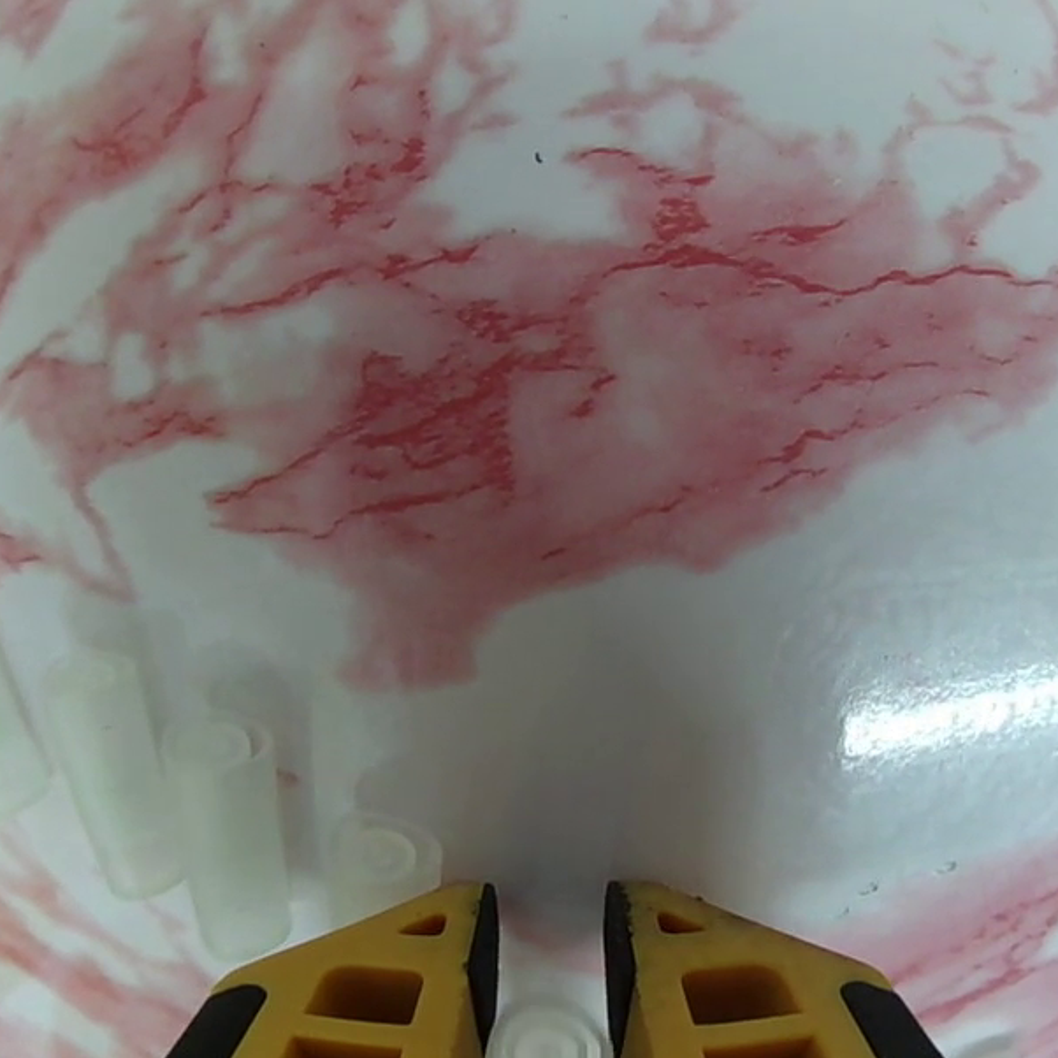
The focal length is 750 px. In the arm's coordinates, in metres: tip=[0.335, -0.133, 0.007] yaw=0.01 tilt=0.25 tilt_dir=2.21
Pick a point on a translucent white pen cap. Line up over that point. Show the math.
Translucent white pen cap: pixel (218, 761)
Spot straight below the gripper: (571, 900)
Gap right in the picture ≈ -0.050 m
Gap up in the picture ≈ 0.016 m
Picture right, in the arm's axes = (cos(yaw), sin(yaw)) = (cos(0.01), sin(0.01)) = (1.000, 0.010)
Picture up, in the arm's axes = (-sin(yaw), cos(yaw)) = (-0.010, 1.000)
Move = gap right × picture right + gap up × picture up = -0.050 × (1.000, 0.010) + 0.016 × (-0.010, 1.000) = (-0.050, 0.015) m
Target = tip + move = (0.335, -0.133) + (-0.050, 0.015) = (0.285, -0.118) m
Distance to move = √((-0.050)² + 0.015²) = 0.052 m
Lined up already (within 0.02 m)? 0.052 ≥ 0.02, so no
